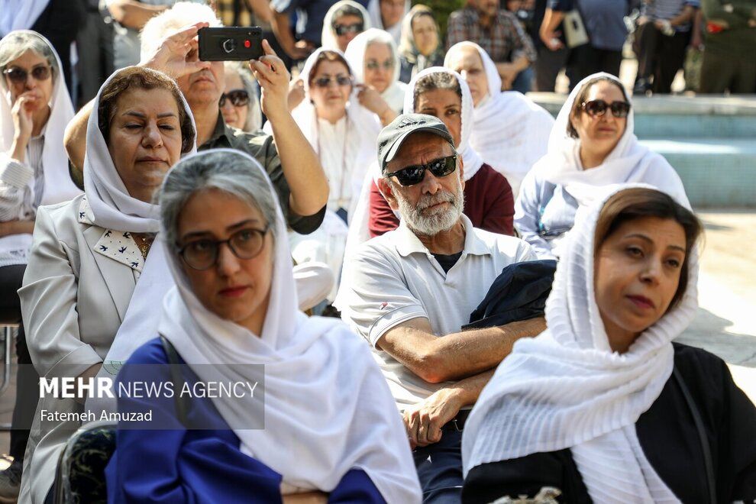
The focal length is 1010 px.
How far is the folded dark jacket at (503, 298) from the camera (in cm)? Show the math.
Opposite edges: (462, 328), (556, 262)
Actual span: about 36.5 cm
Span in pixels = sqrt((556 - 462)^2 + (328 - 262)^2) = 115 px
Distance from the camera = focal length * actual span / span in pixels = 1010 * 36.5 / 115 = 320.6 cm
